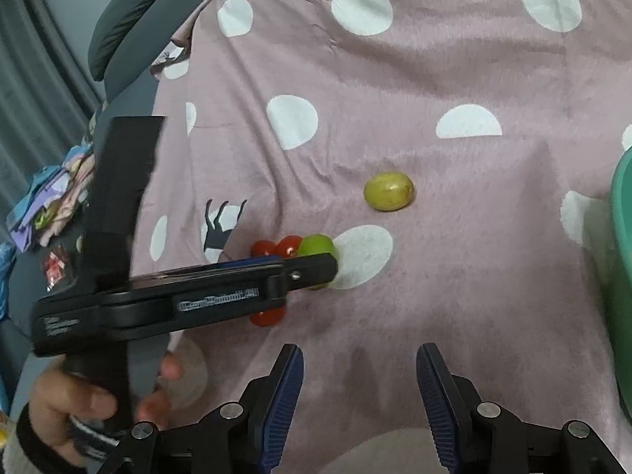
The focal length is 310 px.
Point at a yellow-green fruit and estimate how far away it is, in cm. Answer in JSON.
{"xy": [390, 190], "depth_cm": 26.4}
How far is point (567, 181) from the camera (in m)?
0.177
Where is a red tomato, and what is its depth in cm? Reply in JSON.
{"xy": [288, 245], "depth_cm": 26.8}
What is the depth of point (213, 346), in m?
0.236
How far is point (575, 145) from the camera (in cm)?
23.8
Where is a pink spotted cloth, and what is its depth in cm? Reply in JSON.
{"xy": [495, 61], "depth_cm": 24.8}
